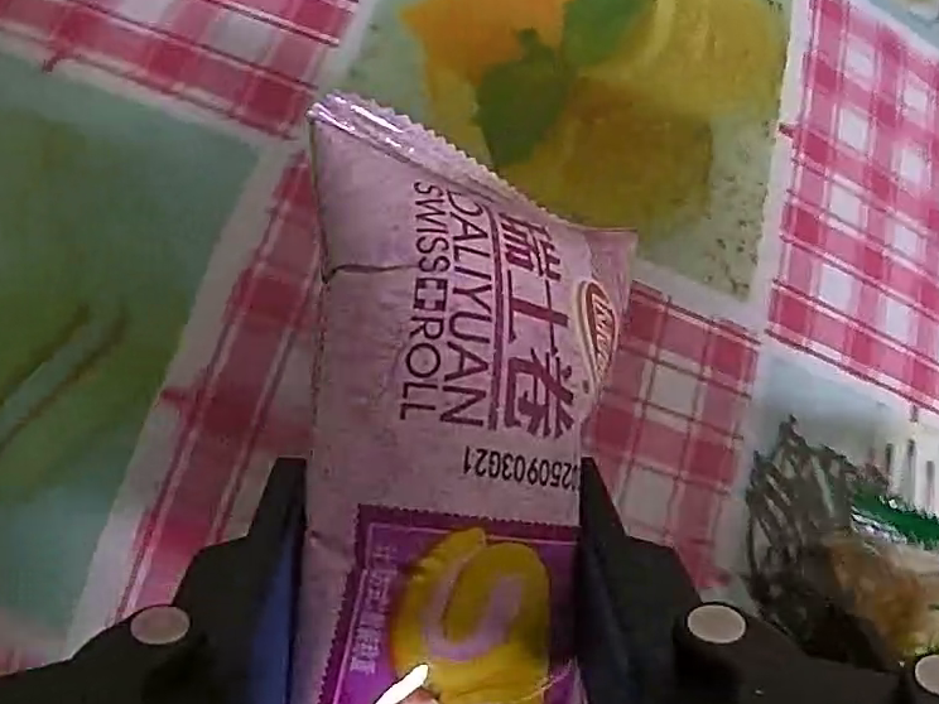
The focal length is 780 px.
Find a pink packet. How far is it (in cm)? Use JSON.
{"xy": [468, 318], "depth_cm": 9.6}
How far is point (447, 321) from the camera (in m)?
0.095
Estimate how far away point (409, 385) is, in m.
0.092
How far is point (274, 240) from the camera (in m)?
0.157
